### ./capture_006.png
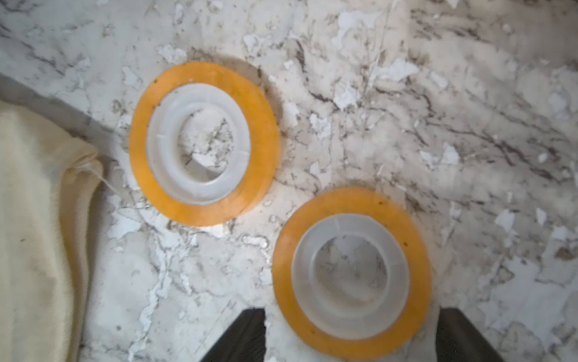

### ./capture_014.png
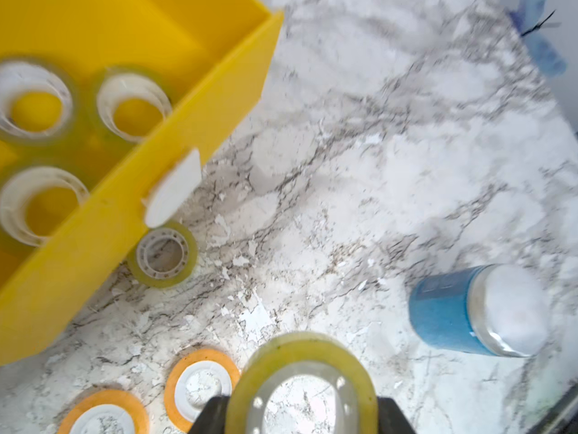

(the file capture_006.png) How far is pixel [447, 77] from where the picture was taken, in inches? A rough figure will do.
3 inches
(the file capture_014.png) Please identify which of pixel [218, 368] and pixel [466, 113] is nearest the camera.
pixel [218, 368]
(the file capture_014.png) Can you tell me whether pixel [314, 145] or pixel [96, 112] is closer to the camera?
pixel [96, 112]
